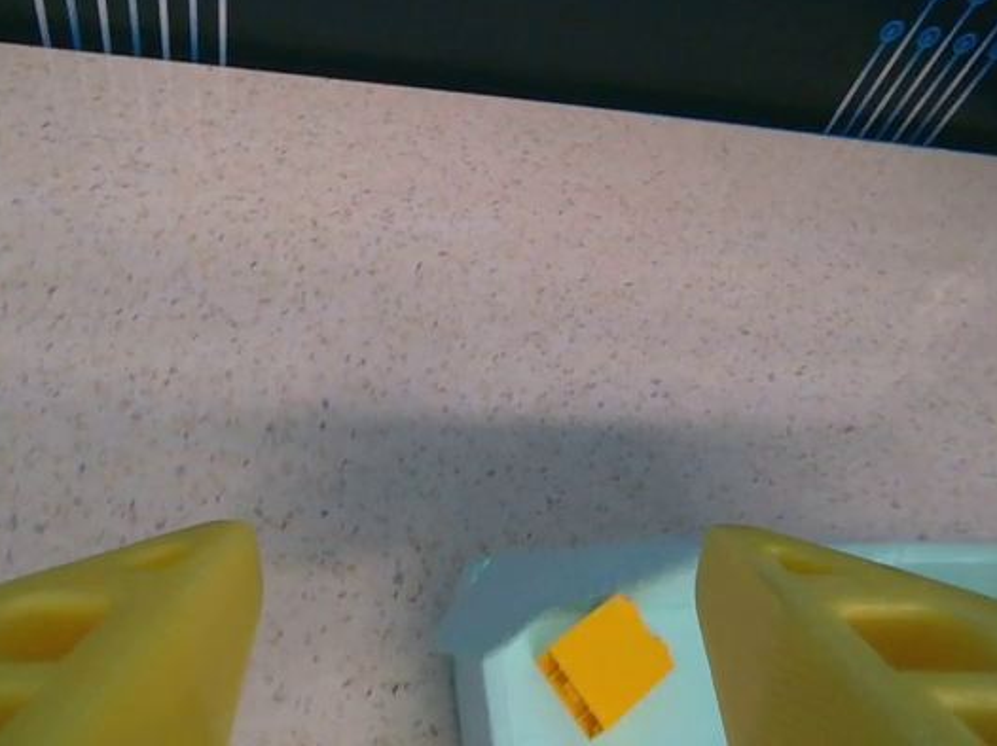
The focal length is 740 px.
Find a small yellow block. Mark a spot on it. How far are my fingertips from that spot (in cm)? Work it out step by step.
Where the fingertips would meet: at (478, 561), depth ≈ 9.3 cm
Small yellow block: at (605, 665), depth ≈ 26.2 cm
Ahead = object depth − fingertip depth = 26.2 − 9.3 = 16.9 cm
Right of the fingertips ≈ 4.8 cm
Down from the fingertips ≈ 10.0 cm
Distance = √(ahead² + right² + down²) = √(16.9² + 4.8² + 10.0²) = 20.2 cm
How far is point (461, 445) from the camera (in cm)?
33.2
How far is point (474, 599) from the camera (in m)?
0.27
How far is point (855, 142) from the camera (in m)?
0.62
